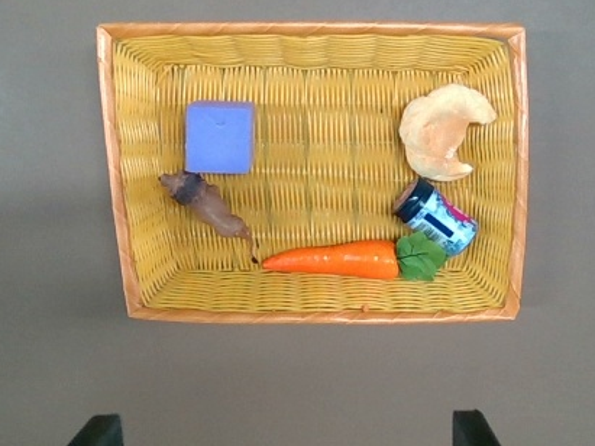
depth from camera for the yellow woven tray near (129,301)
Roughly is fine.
Close to 55 centimetres.
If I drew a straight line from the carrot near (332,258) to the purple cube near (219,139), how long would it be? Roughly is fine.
Just about 17 centimetres.
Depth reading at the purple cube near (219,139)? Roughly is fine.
Depth: 53 centimetres.
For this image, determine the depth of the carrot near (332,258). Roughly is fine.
Roughly 58 centimetres from the viewpoint.
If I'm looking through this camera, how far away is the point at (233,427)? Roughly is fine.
The depth is 65 centimetres.
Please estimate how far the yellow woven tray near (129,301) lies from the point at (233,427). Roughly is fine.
That's roughly 20 centimetres.
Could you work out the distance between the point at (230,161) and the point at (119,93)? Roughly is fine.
It comes to 12 centimetres.
